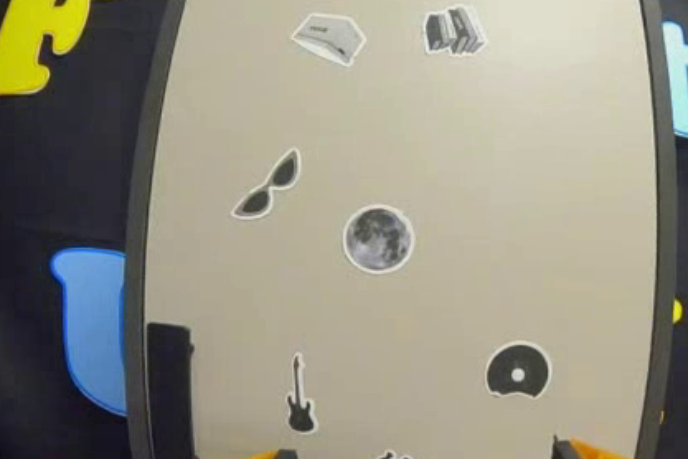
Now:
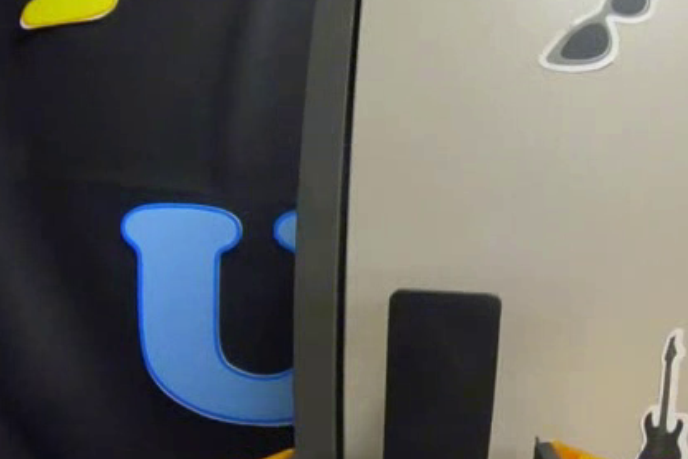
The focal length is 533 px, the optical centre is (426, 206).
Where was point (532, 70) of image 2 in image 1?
[227, 218]
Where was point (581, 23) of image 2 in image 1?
[255, 191]
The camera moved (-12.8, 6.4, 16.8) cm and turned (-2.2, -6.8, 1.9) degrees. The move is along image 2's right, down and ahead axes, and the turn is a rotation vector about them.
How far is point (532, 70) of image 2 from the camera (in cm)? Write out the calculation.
In image 1: (227, 218)
Lens distortion: too large to triangulate
Depth by eye ≈ 19.3 cm
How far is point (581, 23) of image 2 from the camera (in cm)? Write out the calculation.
In image 1: (255, 191)
Lens distortion: too large to triangulate
Depth by eye ≈ 19.5 cm
